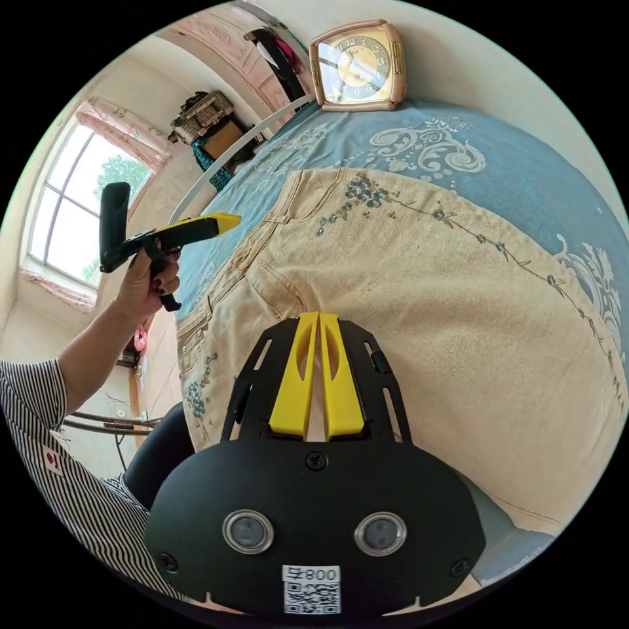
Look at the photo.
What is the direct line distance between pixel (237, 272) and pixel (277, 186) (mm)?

The distance is about 246 mm.

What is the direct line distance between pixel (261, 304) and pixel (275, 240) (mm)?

The distance is about 120 mm.

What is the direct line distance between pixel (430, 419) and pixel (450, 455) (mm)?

The distance is about 43 mm.

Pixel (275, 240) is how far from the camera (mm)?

It's about 294 mm away.

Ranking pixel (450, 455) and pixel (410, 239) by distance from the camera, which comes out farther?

Pixel (410, 239).

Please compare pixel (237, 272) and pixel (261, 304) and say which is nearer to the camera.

Pixel (261, 304) is in front.

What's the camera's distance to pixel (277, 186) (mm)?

I'd estimate 371 mm.

